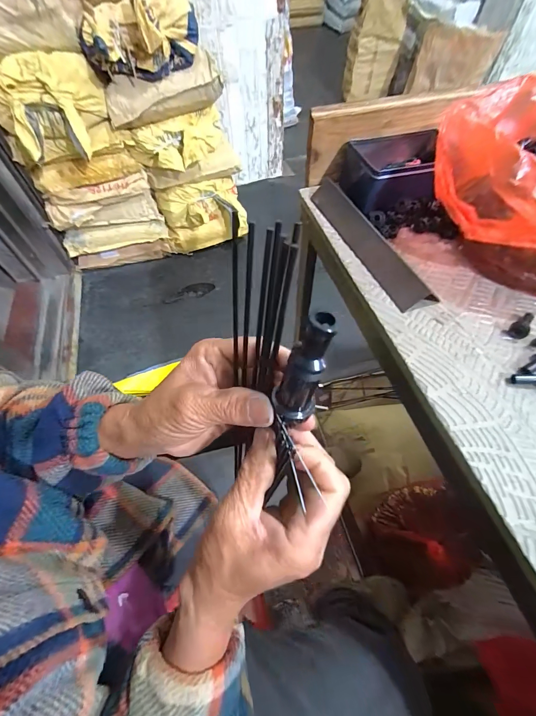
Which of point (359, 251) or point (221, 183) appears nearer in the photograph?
point (359, 251)

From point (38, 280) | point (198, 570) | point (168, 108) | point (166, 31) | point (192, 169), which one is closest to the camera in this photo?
point (198, 570)

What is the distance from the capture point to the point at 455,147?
34.1cm

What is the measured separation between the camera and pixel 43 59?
38.45 inches

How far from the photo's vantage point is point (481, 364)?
1.011ft

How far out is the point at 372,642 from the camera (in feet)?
1.152

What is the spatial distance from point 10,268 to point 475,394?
2.028 metres

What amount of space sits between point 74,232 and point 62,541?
1.527 metres

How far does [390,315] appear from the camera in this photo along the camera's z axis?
0.340m

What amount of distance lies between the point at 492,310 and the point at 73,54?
1.461m

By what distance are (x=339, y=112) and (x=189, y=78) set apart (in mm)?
1075

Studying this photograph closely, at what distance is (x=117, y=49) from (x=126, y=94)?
0.423 feet

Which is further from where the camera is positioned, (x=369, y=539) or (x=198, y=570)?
(x=369, y=539)

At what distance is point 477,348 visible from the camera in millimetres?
319

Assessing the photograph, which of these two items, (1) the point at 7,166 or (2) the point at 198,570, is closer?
(2) the point at 198,570

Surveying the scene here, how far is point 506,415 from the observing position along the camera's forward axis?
280mm

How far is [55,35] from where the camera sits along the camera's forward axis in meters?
0.956

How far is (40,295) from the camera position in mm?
1486

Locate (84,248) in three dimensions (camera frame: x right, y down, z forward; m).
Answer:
(-0.870, -0.516, 1.440)

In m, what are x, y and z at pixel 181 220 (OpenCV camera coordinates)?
(-0.427, -0.681, 1.506)

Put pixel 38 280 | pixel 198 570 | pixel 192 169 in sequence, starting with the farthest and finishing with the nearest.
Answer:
pixel 38 280 > pixel 192 169 > pixel 198 570

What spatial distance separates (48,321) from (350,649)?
1669 millimetres

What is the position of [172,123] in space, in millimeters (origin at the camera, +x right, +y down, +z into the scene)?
(-385, -945, 1228)
